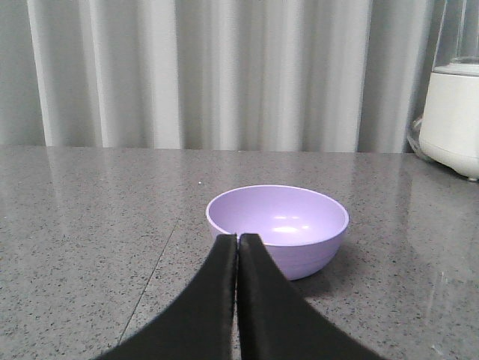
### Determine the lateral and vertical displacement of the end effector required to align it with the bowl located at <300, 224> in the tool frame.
Right: 68 mm, down: 127 mm

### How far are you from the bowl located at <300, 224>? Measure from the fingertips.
Roughly 285 mm

